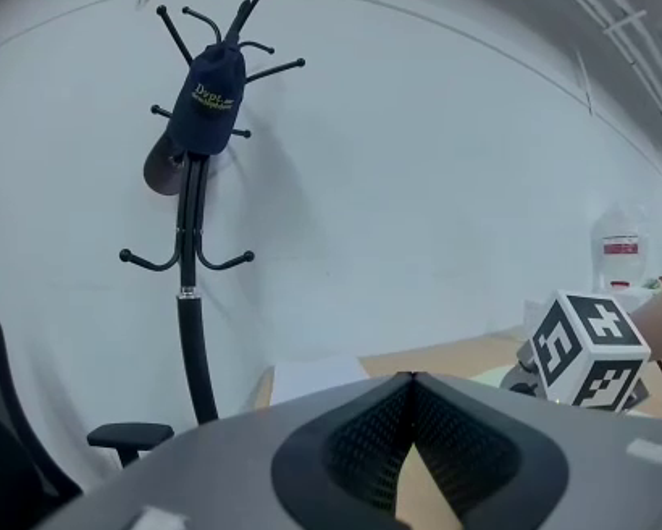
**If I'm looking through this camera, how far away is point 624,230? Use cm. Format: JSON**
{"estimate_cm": 65}

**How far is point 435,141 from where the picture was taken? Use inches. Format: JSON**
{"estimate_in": 29}

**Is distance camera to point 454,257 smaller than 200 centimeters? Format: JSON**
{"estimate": true}

